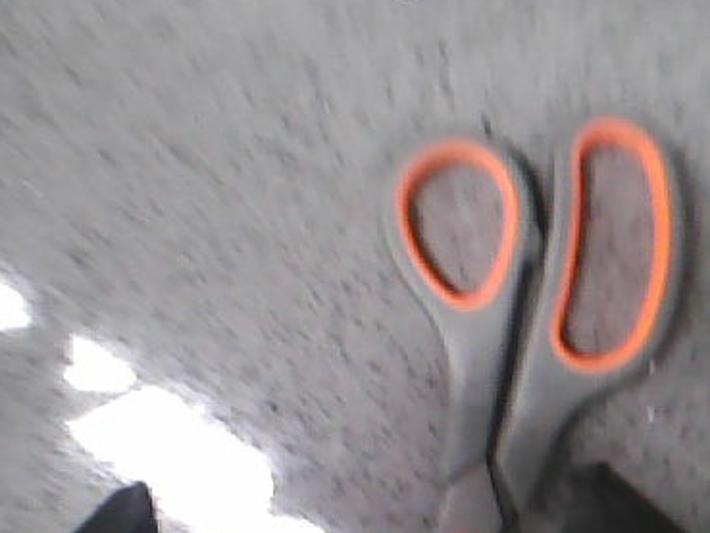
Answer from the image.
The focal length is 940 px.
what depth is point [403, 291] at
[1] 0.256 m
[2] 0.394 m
1
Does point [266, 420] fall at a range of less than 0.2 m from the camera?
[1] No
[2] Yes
1
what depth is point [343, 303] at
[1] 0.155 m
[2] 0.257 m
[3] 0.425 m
2
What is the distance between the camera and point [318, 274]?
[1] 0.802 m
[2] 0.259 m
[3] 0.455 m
2
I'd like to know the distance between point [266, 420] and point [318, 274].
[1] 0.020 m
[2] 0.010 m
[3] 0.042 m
3
